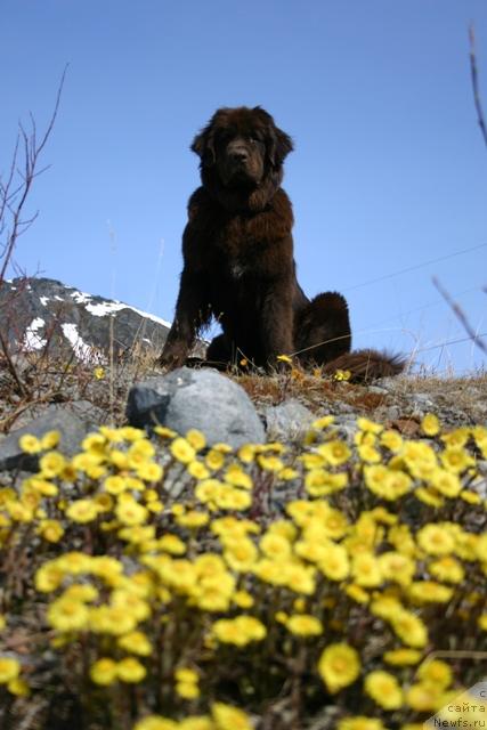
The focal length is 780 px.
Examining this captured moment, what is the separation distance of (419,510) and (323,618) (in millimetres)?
870

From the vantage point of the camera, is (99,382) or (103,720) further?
(99,382)

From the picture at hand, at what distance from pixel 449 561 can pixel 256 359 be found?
485 centimetres

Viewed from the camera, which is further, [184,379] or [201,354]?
[201,354]

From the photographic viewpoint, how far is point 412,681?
1.75 meters

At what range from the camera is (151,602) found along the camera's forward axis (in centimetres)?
182

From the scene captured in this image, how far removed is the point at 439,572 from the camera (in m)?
1.83

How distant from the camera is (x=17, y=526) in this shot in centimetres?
230

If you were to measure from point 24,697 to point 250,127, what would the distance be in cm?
505

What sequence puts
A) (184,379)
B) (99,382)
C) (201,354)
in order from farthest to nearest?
1. (201,354)
2. (99,382)
3. (184,379)

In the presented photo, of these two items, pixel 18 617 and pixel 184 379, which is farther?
pixel 184 379

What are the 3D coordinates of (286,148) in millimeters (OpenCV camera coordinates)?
(357, -1781, 6434)

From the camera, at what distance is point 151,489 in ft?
8.07

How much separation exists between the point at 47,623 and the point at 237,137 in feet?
15.4

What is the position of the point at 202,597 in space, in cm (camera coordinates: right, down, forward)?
(-9, 50, 168)

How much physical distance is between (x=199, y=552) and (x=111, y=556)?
30cm

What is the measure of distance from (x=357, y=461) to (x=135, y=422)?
1.12 meters

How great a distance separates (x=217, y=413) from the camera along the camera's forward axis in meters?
3.49

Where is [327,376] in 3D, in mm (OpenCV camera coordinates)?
(654, 93, 6047)

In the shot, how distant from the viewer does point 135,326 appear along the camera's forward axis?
1866 centimetres

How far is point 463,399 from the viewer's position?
17.4 feet

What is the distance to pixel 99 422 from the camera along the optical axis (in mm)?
3943

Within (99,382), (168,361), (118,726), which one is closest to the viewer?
(118,726)
